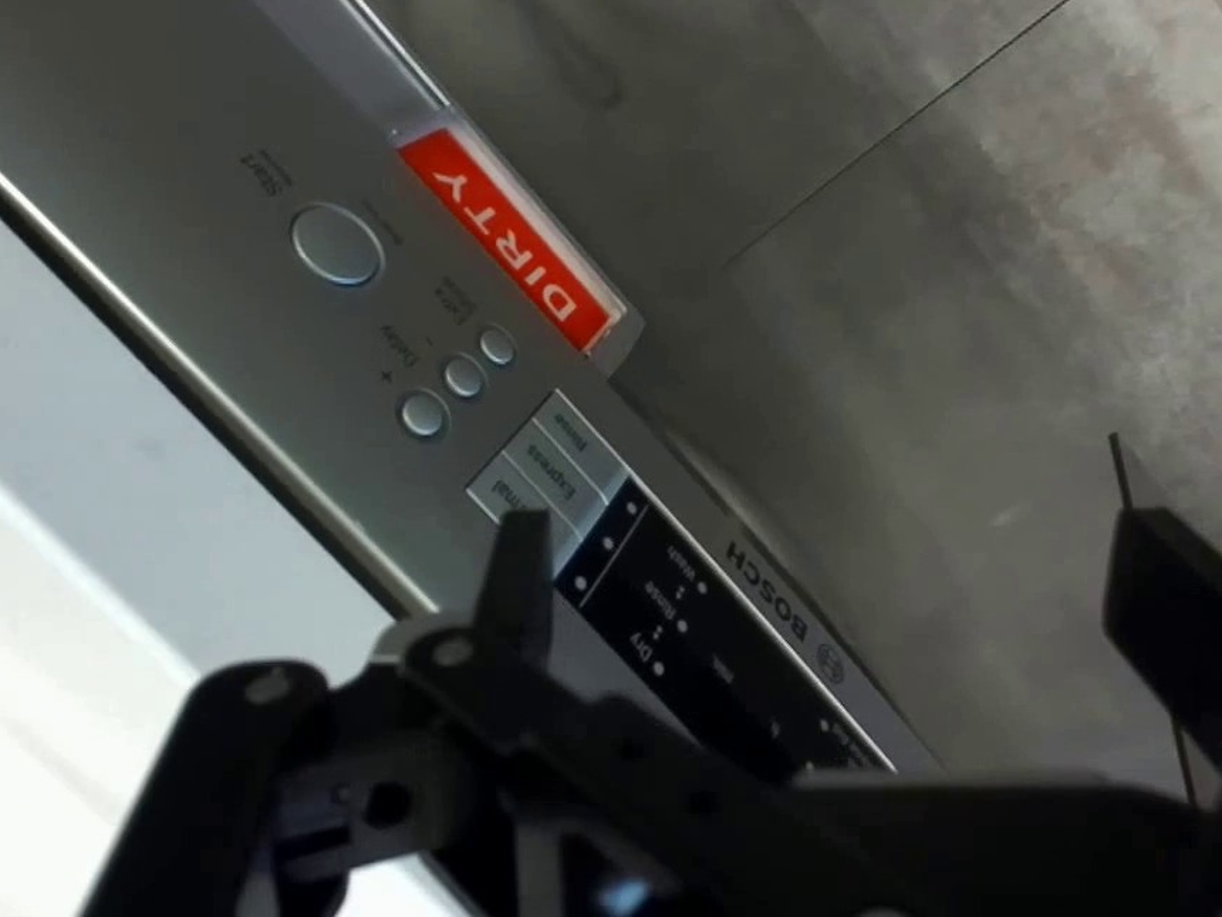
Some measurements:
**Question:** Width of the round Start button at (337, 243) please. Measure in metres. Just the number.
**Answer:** 0.022

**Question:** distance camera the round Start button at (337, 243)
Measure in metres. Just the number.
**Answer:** 0.237

